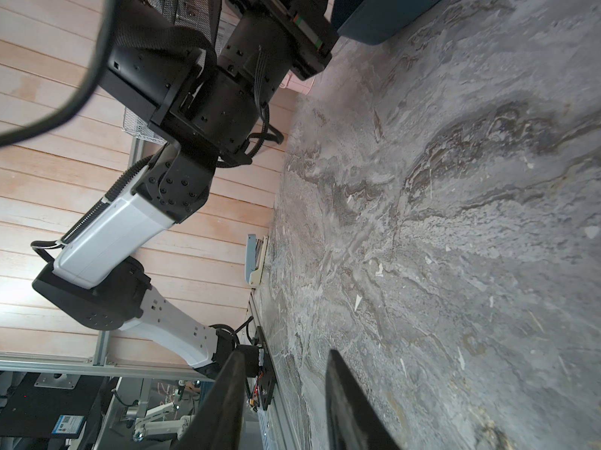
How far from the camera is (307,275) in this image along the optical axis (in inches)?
18.16

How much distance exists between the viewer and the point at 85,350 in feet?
2.482

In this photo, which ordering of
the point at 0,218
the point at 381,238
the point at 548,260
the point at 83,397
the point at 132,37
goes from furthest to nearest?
1. the point at 83,397
2. the point at 0,218
3. the point at 381,238
4. the point at 132,37
5. the point at 548,260

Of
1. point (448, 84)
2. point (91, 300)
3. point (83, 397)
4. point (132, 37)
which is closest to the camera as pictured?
point (132, 37)

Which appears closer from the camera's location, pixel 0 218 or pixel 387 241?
pixel 387 241

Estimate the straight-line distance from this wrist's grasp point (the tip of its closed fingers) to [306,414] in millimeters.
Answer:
344

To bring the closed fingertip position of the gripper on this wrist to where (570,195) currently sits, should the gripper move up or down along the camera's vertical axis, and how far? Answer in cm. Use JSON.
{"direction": "up", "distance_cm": 6.4}

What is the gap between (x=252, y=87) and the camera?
0.207 metres

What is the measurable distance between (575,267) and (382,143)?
213 mm

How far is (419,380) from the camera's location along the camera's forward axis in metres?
0.208

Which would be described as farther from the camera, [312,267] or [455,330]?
[312,267]

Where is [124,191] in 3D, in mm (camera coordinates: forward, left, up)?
(251, 182, 32)

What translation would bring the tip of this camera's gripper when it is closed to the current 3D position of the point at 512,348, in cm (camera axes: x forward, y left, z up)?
(5.9, -12.7, -1.7)

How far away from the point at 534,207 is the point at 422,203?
3.33 inches

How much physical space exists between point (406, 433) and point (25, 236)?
3.189 feet

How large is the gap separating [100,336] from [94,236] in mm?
674

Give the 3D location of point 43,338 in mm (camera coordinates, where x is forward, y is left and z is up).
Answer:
(716, 772, -319)

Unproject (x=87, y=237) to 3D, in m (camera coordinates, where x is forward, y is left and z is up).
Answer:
(0.275, 0.244, -0.013)

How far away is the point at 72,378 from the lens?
825mm

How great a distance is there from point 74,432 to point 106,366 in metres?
0.210

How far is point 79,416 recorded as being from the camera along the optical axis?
77.7 cm

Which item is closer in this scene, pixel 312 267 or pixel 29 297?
pixel 312 267

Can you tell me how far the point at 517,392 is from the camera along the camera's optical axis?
0.149 metres

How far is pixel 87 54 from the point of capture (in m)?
0.634

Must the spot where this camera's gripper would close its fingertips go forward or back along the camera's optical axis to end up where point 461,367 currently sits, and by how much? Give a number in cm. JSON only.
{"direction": "forward", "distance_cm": 8.4}

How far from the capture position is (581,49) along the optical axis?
14.9 cm

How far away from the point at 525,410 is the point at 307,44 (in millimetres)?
262
